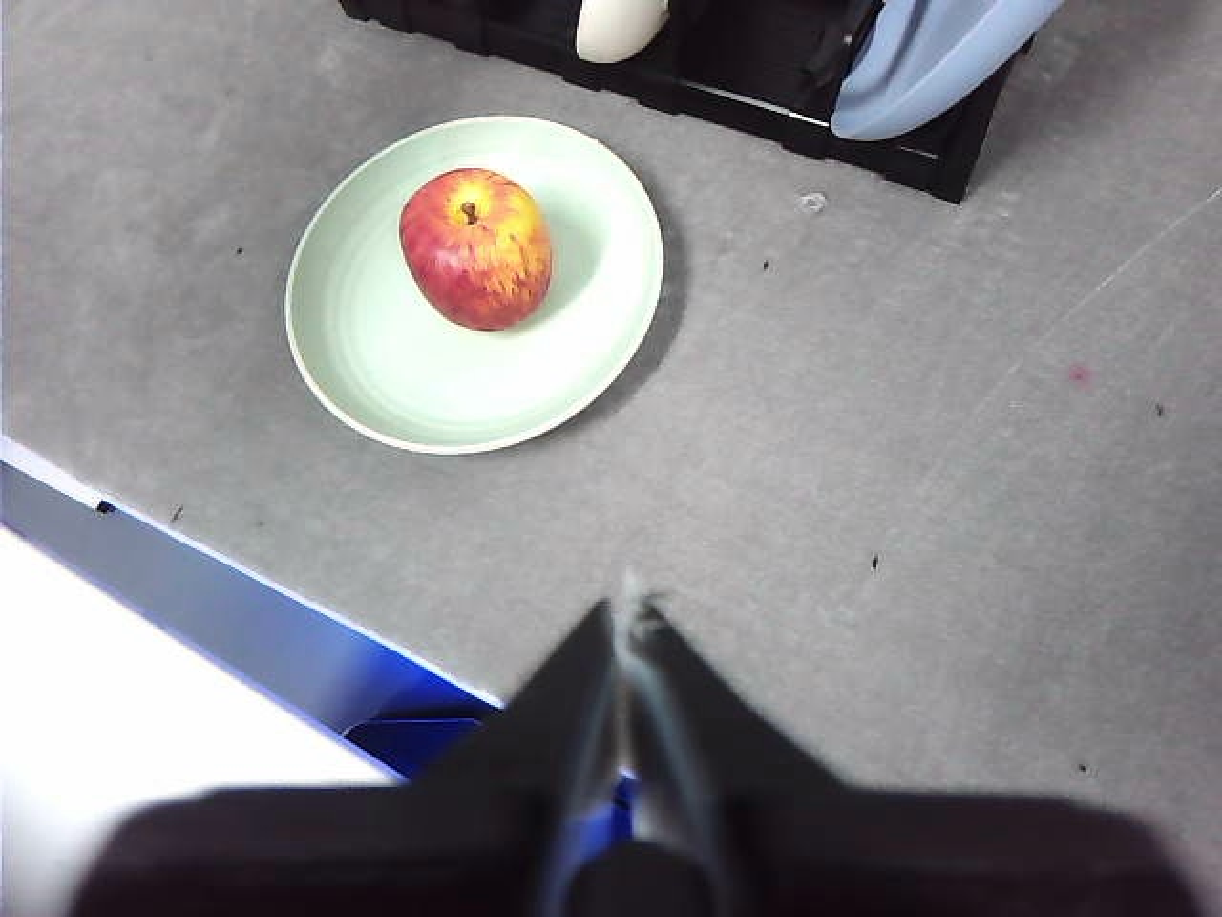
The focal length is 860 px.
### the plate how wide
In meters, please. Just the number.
0.197

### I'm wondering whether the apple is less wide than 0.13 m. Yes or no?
yes

